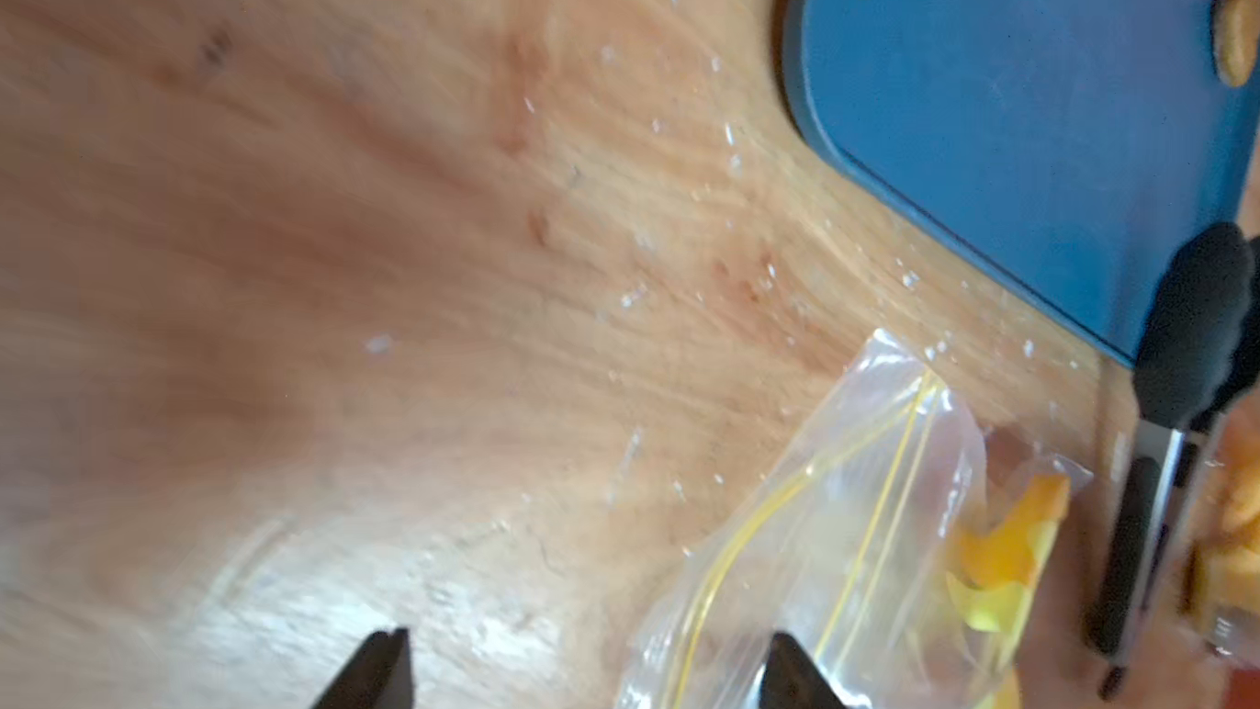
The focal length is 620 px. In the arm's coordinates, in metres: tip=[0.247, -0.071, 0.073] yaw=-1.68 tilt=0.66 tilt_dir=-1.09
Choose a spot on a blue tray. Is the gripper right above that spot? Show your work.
Blue tray: pixel (997, 65)
Where the gripper would land: (455, 518)
Gap right in the picture ≈ 0.212 m
Gap up in the picture ≈ 0.120 m
Picture right, in the arm's axes = (cos(yaw), sin(yaw)) = (cos(-1.68), sin(-1.68)) = (-0.109, -0.994)
Picture up, in the arm's axes = (-sin(yaw), cos(yaw)) = (0.994, -0.109)
Move = gap right · picture right + gap up · picture up = 0.212 · (-0.109, -0.994) + 0.120 · (0.994, -0.109) = (0.096, -0.224) m
Target = tip + move = (0.247, -0.071) + (0.096, -0.224) = (0.343, -0.295) m
Length of the move = √(0.096² + (-0.224)²) = 0.244 m
Lined up (within 0.02 m)? 0.244 ≥ 0.02, so no
